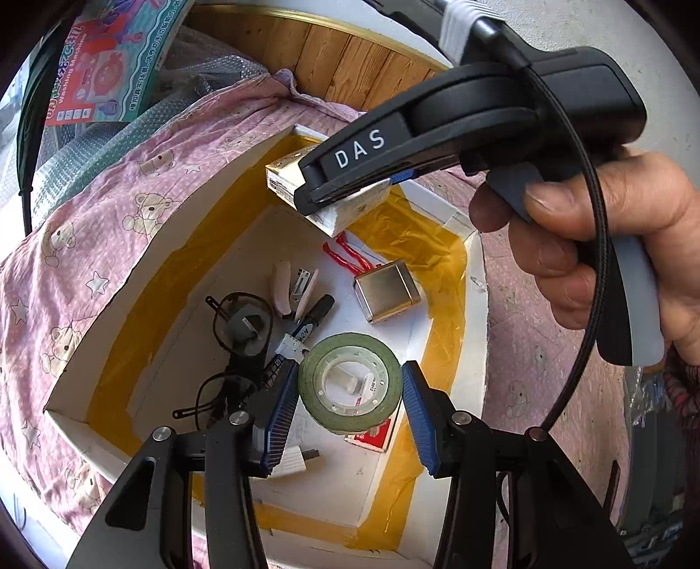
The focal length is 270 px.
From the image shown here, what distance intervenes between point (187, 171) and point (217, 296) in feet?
0.594

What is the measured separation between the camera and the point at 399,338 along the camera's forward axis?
0.292 metres

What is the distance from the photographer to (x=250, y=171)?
7.90 inches

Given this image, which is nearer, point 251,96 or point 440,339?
point 440,339

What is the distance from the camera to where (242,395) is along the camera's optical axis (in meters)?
0.197

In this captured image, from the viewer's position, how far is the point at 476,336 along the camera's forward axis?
0.601 feet

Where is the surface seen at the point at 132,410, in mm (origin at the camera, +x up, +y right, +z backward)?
(-90, -172, -146)

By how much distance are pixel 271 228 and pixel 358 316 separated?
0.142 meters

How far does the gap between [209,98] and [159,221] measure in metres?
0.282

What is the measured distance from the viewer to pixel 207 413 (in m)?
0.179

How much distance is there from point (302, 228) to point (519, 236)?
262 mm

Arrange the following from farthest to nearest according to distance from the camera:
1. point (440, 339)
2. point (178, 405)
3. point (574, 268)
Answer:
1. point (440, 339)
2. point (178, 405)
3. point (574, 268)

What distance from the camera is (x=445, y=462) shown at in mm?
60

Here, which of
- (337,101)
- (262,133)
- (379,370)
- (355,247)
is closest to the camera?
(379,370)

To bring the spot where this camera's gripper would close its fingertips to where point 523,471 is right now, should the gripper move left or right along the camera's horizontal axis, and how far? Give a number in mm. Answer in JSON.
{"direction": "right", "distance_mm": 50}

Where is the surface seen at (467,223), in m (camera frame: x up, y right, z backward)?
(0.076, 0.123, -0.254)

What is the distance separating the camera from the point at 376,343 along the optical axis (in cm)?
12.7

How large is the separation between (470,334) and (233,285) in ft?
0.719

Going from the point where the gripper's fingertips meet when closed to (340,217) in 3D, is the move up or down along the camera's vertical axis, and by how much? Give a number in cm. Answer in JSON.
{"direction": "up", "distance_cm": 8.3}

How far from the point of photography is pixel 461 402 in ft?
0.523

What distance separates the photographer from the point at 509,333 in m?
0.373

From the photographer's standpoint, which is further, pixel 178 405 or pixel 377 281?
pixel 377 281

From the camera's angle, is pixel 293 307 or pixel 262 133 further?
pixel 262 133

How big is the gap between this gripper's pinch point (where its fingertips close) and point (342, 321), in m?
0.146

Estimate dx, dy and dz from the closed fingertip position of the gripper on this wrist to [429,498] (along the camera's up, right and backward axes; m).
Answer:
(-0.095, 0.051, -0.001)

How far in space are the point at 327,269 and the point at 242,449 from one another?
0.248m

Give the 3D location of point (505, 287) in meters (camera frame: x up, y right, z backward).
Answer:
(0.017, 0.284, -0.431)
